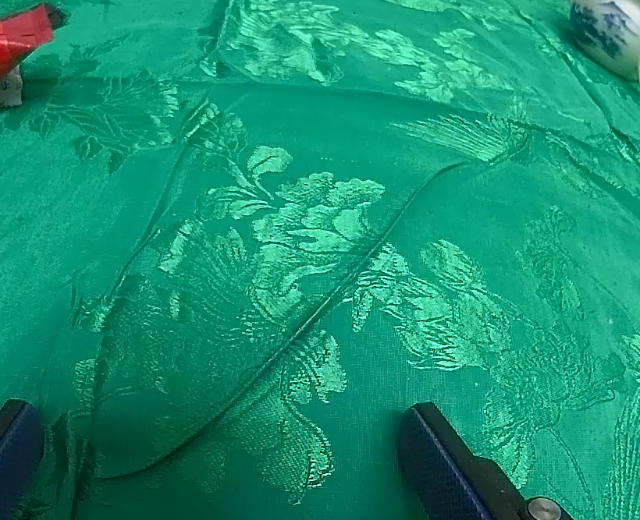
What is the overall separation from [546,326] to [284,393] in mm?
91

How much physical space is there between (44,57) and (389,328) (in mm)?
227

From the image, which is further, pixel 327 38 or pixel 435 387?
pixel 327 38

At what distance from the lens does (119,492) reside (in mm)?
96

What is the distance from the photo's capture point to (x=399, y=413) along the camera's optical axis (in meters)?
0.12

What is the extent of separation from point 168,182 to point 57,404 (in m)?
0.09

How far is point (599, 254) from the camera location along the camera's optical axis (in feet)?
0.58

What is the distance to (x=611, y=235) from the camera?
186 mm

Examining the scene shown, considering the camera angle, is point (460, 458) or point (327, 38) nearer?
point (460, 458)

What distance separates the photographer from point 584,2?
1.025 ft

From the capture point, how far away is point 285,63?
0.748 feet

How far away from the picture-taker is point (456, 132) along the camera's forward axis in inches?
8.24

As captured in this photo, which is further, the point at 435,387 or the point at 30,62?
the point at 30,62

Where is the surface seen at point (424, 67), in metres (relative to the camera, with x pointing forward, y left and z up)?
(0.249, -0.061, 0.105)

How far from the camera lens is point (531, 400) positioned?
0.430 ft

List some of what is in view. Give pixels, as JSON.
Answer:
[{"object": "blue-and-white teapot", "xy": [627, 19]}]

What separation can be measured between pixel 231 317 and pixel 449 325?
0.213 feet

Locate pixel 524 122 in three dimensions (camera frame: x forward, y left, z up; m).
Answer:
(0.230, -0.109, 0.070)
